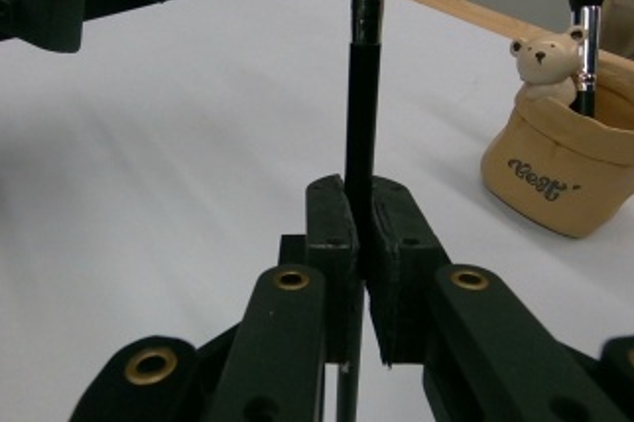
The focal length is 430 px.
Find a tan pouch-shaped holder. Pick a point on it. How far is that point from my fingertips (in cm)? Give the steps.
Where the fingertips would meet: pixel (349, 210), depth ≈ 11.2 cm
Tan pouch-shaped holder: pixel (568, 160), depth ≈ 21.8 cm
Forward = object depth − fingertip depth = 21.8 − 11.2 = 10.6 cm
Right of the fingertips ≈ 12.0 cm
Down from the fingertips ≈ -1.9 cm
Total distance = √(forward² + right² + down²) = √(10.6² + 12.0² + (-1.9)²) = 16.1 cm
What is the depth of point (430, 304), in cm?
7.2
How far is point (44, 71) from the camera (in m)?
0.398
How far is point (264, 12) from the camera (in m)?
0.489
